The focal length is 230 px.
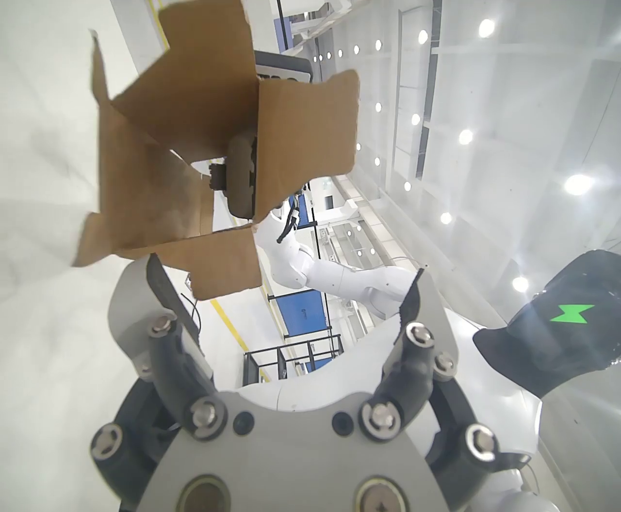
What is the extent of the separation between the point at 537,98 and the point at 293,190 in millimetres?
4377

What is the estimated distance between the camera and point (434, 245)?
4.87m

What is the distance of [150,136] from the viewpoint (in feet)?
0.49

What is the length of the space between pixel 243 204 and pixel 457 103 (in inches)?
201.11

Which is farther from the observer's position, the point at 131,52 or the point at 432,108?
the point at 432,108

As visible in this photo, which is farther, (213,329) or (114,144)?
(213,329)

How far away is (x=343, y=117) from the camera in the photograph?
0.08 m

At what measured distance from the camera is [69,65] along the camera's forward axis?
0.29 metres

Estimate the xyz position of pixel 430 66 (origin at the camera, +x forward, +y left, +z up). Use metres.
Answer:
(3.928, -2.411, 3.496)

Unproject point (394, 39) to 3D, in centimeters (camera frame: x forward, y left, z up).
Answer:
(431.2, -194.7, 438.6)

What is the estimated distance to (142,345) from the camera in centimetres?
7.9

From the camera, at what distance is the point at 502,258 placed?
141.11 inches

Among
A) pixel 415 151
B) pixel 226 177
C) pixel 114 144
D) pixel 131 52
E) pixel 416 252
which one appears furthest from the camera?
pixel 416 252

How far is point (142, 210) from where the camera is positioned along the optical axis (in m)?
0.14

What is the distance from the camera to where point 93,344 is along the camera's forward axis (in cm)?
27.4

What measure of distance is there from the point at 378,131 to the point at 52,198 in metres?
6.56

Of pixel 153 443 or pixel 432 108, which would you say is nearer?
pixel 153 443

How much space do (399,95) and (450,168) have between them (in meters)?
2.08

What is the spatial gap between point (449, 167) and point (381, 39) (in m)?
3.18

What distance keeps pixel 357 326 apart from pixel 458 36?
5.41 m

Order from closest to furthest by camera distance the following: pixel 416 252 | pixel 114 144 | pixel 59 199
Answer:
pixel 114 144
pixel 59 199
pixel 416 252

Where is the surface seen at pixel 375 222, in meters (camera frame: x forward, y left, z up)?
(6.303, -2.153, 1.035)

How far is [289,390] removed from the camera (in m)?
0.52
